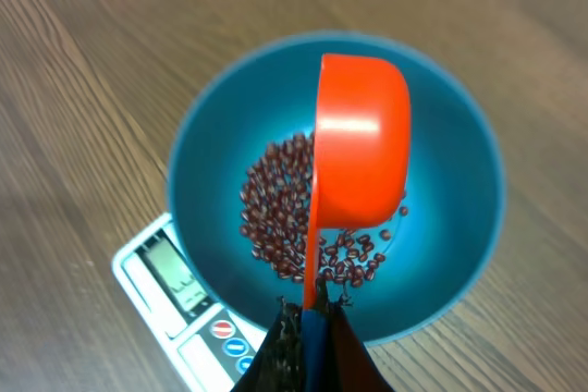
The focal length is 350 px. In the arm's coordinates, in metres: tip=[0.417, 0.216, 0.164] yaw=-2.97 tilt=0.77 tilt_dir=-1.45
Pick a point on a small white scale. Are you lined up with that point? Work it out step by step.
Small white scale: at (210, 342)
Where the gripper would land if it went straight down: (312, 321)
Error right in the picture ~ -0.066 m
Error up in the picture ~ -0.014 m
Picture right, in the arm's axes = (cos(yaw), sin(yaw)) = (cos(-2.97), sin(-2.97)) = (-0.985, -0.171)
Picture up, in the arm's axes = (-sin(yaw), cos(yaw)) = (0.171, -0.985)
Move = error right * picture right + error up * picture up = -0.066 * (-0.985, -0.171) + (-0.014) * (0.171, -0.985) = (0.063, 0.025) m
Target = tip + move = (0.417, 0.216) + (0.063, 0.025) = (0.480, 0.241) m
Length of the move = sqrt(0.063**2 + 0.025**2) = 0.068 m
Lined up (within 0.02 m)? 0.068 >= 0.02, so no
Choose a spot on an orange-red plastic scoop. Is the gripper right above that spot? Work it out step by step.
Orange-red plastic scoop: at (363, 101)
Where the gripper would land if it went straight down: (312, 321)
Error right in the picture ~ 0.011 m
Error up in the picture ~ 0.060 m
Picture right, in the arm's axes = (cos(yaw), sin(yaw)) = (cos(-2.97), sin(-2.97)) = (-0.985, -0.171)
Picture up, in the arm's axes = (-sin(yaw), cos(yaw)) = (0.171, -0.985)
Move = error right * picture right + error up * picture up = 0.011 * (-0.985, -0.171) + 0.060 * (0.171, -0.985) = (-0.001, -0.061) m
Target = tip + move = (0.417, 0.216) + (-0.001, -0.061) = (0.416, 0.155) m
Length of the move = sqrt((-0.001)**2 + (-0.061)**2) = 0.061 m
Lined up (within 0.02 m)? 0.061 >= 0.02, so no
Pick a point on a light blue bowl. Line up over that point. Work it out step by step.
Light blue bowl: at (254, 107)
Where the gripper would land if it went straight down: (312, 321)
Error right in the picture ~ -0.040 m
Error up in the picture ~ 0.128 m
Picture right, in the arm's axes = (cos(yaw), sin(yaw)) = (cos(-2.97), sin(-2.97)) = (-0.985, -0.171)
Picture up, in the arm's axes = (-sin(yaw), cos(yaw)) = (0.171, -0.985)
Move = error right * picture right + error up * picture up = -0.040 * (-0.985, -0.171) + 0.128 * (0.171, -0.985) = (0.061, -0.119) m
Target = tip + move = (0.417, 0.216) + (0.061, -0.119) = (0.478, 0.097) m
Length of the move = sqrt(0.061**2 + (-0.119)**2) = 0.134 m
Lined up before the move (within 0.02 m)? 0.134 >= 0.02, so no
